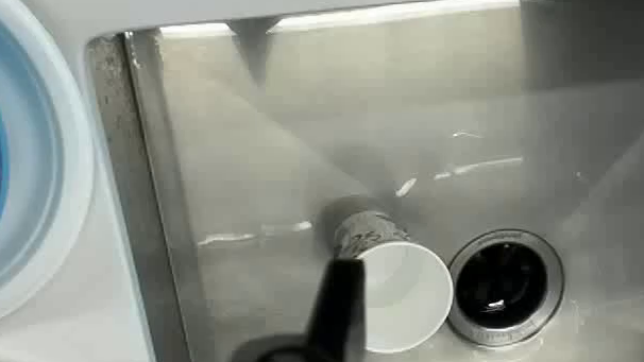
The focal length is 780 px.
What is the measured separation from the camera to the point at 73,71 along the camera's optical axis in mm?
437

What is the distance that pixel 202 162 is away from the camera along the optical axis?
0.636m

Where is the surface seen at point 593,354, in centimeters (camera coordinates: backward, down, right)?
(-72.6, 16.9, 26.3)

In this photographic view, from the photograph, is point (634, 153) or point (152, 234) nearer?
point (152, 234)

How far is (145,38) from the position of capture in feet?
1.971

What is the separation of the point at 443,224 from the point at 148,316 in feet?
0.906

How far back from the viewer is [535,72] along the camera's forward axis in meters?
0.642

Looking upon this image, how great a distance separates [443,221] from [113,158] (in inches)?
11.91

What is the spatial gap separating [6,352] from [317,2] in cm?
27.6

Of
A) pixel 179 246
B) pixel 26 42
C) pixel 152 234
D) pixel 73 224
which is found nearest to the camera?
pixel 26 42

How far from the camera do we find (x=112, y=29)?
0.433 meters

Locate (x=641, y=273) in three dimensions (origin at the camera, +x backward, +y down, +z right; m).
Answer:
(-0.706, 0.088, 0.303)

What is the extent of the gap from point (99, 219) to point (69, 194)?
2.3 centimetres

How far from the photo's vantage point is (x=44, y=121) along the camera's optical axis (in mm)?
444

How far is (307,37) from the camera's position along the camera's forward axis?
2.015 ft

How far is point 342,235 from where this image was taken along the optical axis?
65.8 centimetres

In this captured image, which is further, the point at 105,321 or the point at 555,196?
the point at 555,196

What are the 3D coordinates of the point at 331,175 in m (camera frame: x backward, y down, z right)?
(-0.650, -0.004, 0.009)

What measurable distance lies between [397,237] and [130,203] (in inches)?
7.98

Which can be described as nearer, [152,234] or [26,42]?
[26,42]

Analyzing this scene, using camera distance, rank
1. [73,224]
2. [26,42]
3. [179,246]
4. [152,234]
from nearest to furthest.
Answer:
[26,42] < [73,224] < [152,234] < [179,246]

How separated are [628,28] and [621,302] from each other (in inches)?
10.20

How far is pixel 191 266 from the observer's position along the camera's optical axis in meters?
0.660
